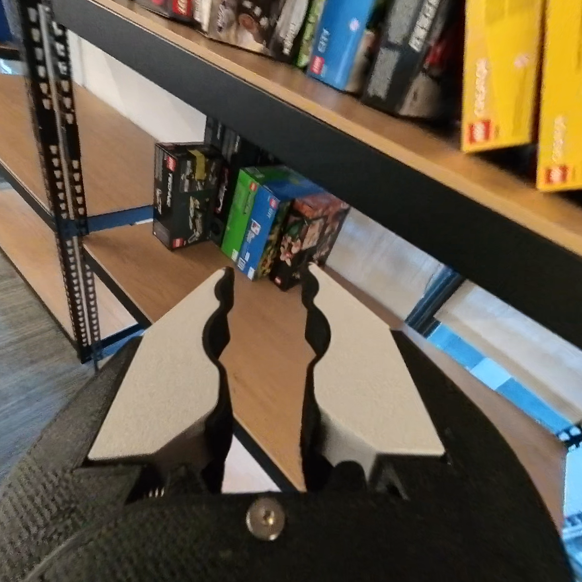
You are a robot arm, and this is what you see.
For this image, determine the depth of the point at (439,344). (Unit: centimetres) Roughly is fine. 106 centimetres
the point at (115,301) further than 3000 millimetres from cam nope
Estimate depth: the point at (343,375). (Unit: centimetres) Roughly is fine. 8 centimetres
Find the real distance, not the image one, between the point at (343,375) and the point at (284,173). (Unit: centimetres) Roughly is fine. 86 centimetres
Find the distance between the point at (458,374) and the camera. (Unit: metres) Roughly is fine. 0.90 metres
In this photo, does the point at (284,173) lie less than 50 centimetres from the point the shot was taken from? nope
